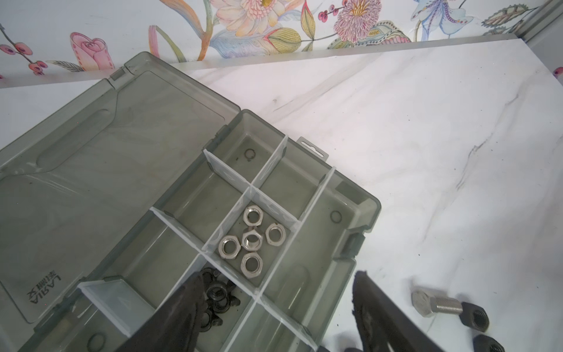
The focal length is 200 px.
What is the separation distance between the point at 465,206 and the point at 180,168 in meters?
0.403

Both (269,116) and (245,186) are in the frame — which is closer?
(245,186)

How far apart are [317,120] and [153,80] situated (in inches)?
10.19

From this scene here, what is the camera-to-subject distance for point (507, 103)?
0.370 metres

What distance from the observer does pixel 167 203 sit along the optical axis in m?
0.208

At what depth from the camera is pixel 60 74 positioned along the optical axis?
318 mm

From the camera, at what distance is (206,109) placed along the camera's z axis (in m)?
0.279

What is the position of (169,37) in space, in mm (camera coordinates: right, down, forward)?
(-175, -199, 317)

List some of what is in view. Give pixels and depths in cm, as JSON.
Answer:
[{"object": "lid", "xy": [91, 167], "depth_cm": 24.7}, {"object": "open organizer box", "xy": [359, 213], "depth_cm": 25.7}]

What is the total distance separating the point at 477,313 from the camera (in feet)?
0.742

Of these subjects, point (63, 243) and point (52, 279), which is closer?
point (52, 279)

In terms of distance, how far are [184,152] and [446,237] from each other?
1.209 ft

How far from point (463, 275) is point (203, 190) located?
1.133 ft

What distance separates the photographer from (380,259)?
0.812ft

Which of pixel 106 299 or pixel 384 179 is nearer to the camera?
pixel 106 299

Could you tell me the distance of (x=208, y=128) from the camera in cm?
27.5

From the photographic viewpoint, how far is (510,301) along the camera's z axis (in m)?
0.246

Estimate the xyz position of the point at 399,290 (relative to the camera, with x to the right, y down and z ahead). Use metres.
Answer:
(0.145, 0.135, 0.237)
